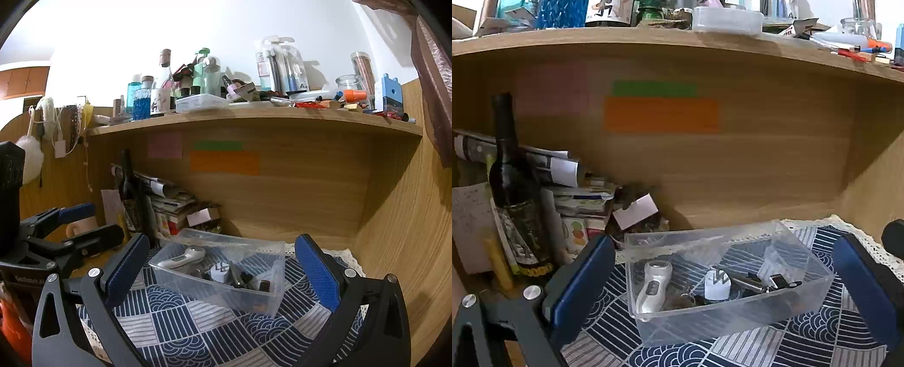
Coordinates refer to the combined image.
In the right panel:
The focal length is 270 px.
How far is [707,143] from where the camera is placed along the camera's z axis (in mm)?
477

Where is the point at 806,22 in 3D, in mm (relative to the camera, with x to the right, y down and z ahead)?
(118, -156, 198)

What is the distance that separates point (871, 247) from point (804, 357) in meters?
0.303

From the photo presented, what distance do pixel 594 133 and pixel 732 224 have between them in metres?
0.332

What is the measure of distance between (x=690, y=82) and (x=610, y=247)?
379 millimetres

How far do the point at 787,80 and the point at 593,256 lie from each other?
0.471 m

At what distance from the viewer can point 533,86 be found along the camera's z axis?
399mm

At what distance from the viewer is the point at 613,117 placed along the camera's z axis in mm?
440

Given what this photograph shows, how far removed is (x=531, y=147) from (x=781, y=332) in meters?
0.410

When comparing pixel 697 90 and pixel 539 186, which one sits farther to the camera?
pixel 697 90

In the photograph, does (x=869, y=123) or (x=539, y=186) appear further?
(x=869, y=123)

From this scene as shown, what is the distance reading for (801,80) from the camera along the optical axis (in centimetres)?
44.1

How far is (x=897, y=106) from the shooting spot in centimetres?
34.6

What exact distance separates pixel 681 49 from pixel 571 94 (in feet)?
0.830

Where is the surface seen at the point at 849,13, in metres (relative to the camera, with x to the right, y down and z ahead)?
(0.364, -0.374, 0.398)

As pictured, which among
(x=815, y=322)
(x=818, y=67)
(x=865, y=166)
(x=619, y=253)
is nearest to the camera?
(x=818, y=67)

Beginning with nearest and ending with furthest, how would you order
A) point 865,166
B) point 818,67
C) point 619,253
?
point 818,67, point 619,253, point 865,166

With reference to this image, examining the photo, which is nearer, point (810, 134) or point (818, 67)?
point (818, 67)

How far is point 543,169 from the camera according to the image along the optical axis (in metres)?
0.335

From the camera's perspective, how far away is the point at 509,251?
1.106ft

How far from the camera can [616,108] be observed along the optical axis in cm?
43.5

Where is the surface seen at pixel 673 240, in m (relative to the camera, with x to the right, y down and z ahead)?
(-0.009, 0.089, 0.414)

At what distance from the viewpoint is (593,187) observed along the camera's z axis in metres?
0.414
